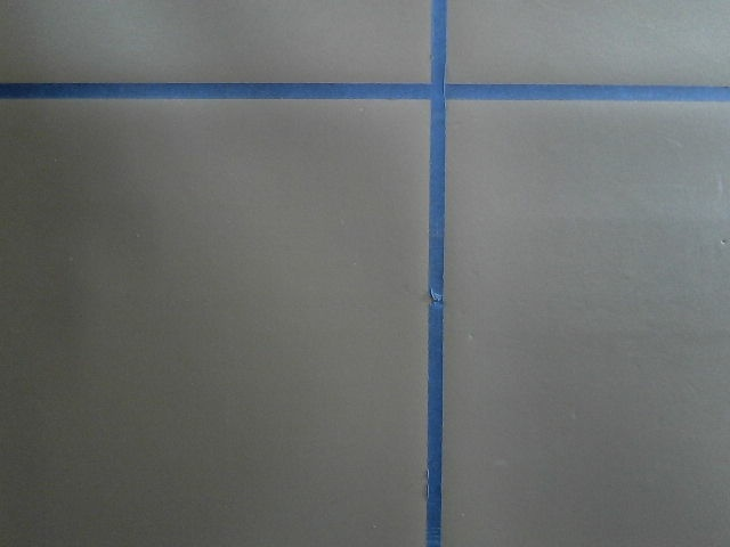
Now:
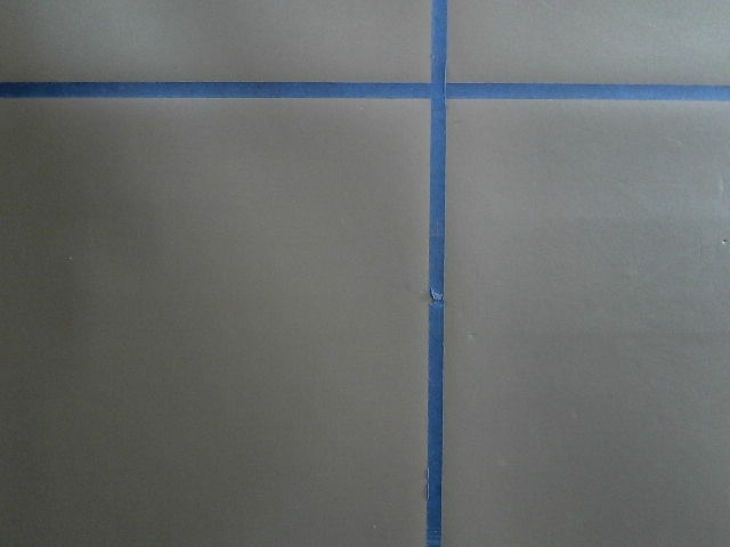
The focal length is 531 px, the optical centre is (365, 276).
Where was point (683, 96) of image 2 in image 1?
[682, 97]
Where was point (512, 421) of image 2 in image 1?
[512, 421]
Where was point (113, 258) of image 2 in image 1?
[113, 259]
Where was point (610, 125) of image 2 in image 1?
[610, 126]
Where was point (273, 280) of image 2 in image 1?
[273, 281]
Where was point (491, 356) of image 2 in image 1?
[490, 356]
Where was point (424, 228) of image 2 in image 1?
[424, 229]
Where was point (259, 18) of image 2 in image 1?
[259, 19]
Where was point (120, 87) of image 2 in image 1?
[120, 88]
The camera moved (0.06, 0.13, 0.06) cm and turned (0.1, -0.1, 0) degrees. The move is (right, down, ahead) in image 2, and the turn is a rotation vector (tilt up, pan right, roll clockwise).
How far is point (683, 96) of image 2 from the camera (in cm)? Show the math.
In image 1: (682, 97)
Lens distortion: small
With the camera's turn undone = (682, 97) rotated by (-0.1, 0.1, 0) degrees = (683, 98)
Shift in y = 98 - 96 = 2 px, too small to triangulate
Estimated depth ≈ 34.5 cm
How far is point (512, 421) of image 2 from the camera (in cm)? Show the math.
In image 1: (512, 421)
Lens distortion: small
With the camera's turn undone = (512, 421) rotated by (-0.1, 0.1, 0) degrees = (513, 422)
Shift in x = 513 - 512 = 1 px, too small to triangulate
Estimated depth ≈ 35.5 cm
